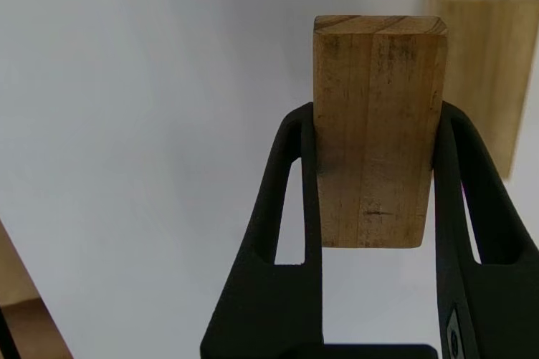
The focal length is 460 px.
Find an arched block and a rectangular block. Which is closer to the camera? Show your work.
Arched block: pixel (488, 65), depth: about 15.3 cm
Rectangular block: pixel (378, 128), depth: about 11.8 cm
Depths: 11.8 < 15.3
Closer to the camera: rectangular block
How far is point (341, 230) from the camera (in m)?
0.133
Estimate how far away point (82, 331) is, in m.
0.263
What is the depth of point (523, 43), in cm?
15.0
